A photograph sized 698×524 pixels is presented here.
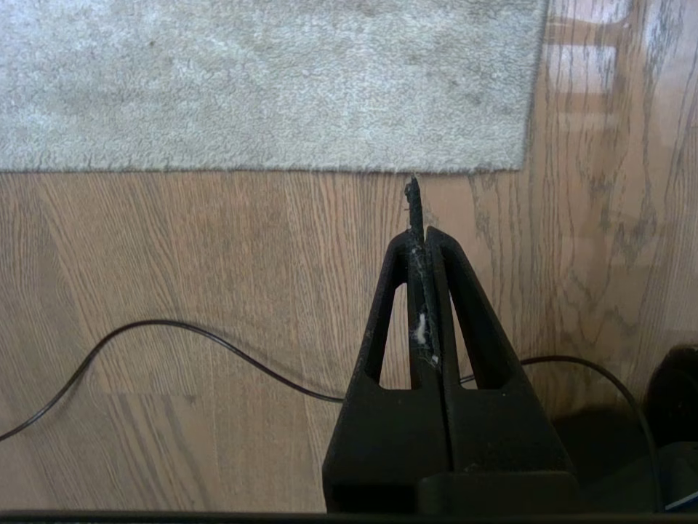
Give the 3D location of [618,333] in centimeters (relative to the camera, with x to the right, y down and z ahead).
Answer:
(30.0, 8.0, 50.4)

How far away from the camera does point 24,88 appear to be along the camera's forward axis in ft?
1.487

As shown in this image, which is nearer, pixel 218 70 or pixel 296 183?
pixel 218 70

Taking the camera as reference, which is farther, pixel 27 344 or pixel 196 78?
pixel 27 344

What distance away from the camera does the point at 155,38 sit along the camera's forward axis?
421 mm

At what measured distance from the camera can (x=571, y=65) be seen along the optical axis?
0.404m

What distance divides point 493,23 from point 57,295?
20.85 inches

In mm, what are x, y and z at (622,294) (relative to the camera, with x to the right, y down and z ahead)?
(294, 35, 485)

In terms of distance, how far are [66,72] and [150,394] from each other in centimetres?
36.7

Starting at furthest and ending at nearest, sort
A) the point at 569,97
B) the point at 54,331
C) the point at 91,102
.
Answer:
the point at 54,331, the point at 91,102, the point at 569,97

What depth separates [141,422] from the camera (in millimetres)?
617

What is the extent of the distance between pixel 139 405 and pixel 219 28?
44.9 centimetres

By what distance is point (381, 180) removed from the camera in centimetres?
46.2

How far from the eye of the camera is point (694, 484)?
1.069 ft

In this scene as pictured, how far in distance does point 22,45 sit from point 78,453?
0.498 metres

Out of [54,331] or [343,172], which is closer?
[343,172]

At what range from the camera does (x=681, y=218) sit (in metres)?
0.447

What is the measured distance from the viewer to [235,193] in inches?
18.83

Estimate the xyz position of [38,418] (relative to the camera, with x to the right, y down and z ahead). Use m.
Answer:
(-0.397, 0.201, 0.631)

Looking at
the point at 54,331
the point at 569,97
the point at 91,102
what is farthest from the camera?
the point at 54,331

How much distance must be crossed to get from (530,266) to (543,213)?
0.191 feet

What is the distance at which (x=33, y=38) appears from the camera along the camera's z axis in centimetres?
43.4

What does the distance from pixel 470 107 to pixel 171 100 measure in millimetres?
268
